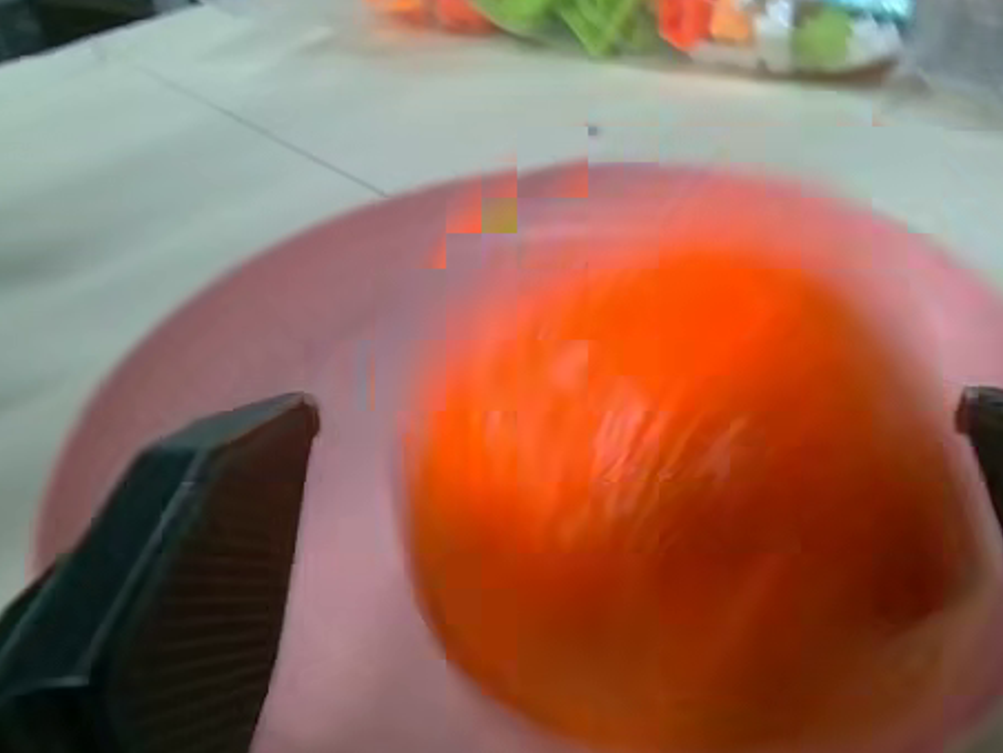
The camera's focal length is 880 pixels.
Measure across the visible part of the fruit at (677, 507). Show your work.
True span: about 6.2 cm
Edge pixels: (414, 573), (944, 442)
Apparent span = sqrt((944 - 414)^2 + (573 - 442)^2) = 546 px
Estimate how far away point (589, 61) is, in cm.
40.3
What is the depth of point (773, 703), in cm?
9.3
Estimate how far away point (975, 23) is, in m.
0.30
